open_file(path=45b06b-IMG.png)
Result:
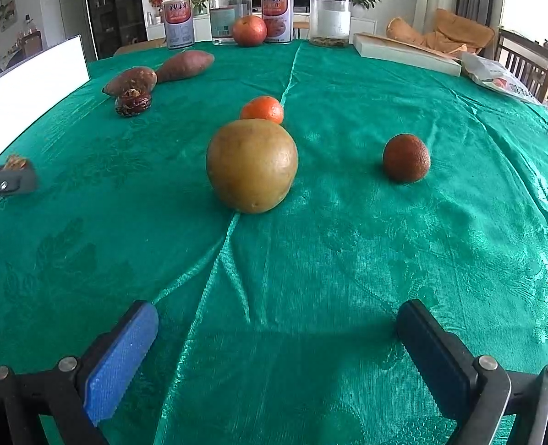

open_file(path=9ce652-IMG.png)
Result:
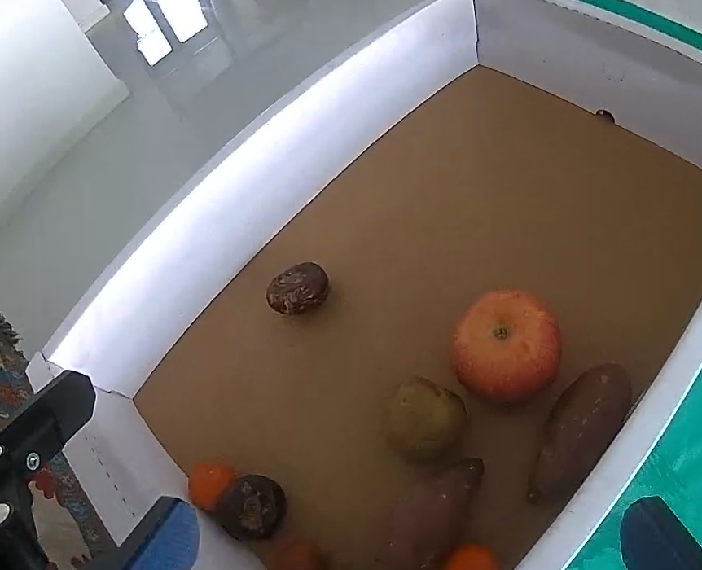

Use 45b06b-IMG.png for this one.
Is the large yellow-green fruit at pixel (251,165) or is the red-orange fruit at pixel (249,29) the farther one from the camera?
red-orange fruit

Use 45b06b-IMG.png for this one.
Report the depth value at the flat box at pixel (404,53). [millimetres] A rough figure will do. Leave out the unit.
400

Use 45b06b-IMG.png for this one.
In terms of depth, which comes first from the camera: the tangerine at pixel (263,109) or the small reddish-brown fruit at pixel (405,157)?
small reddish-brown fruit

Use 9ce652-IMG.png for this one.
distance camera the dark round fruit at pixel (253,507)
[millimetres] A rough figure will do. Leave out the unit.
299

